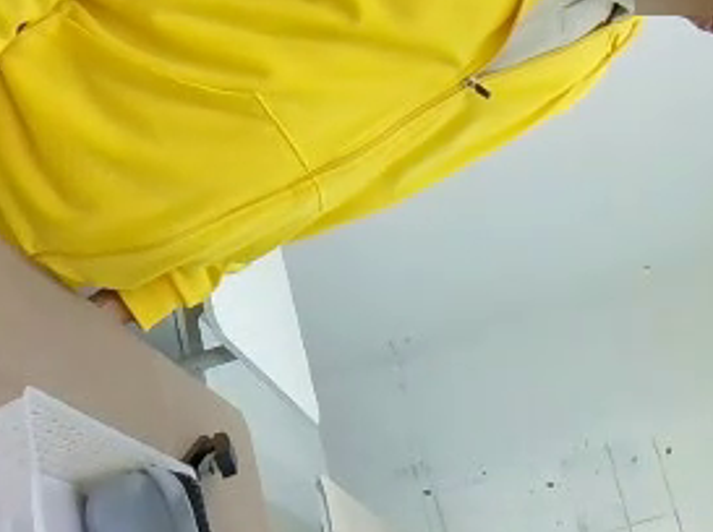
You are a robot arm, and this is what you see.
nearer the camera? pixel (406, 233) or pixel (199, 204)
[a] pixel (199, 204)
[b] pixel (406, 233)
a
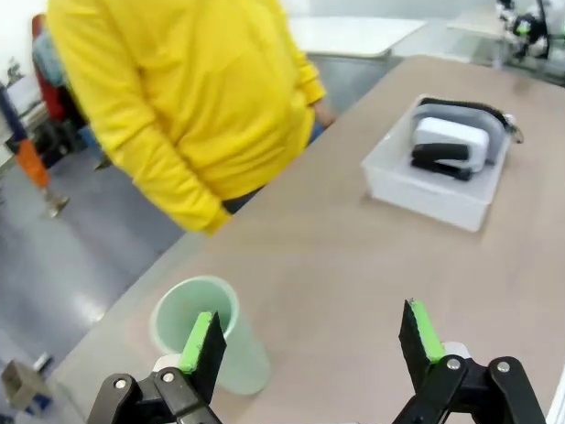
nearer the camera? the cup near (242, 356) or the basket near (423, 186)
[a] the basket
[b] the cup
b
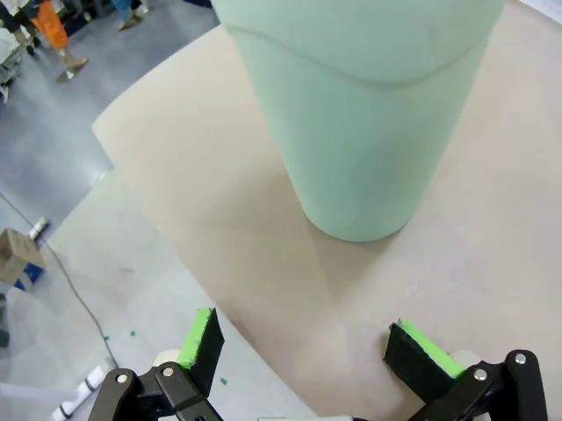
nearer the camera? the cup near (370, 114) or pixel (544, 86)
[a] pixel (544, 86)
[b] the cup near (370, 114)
b
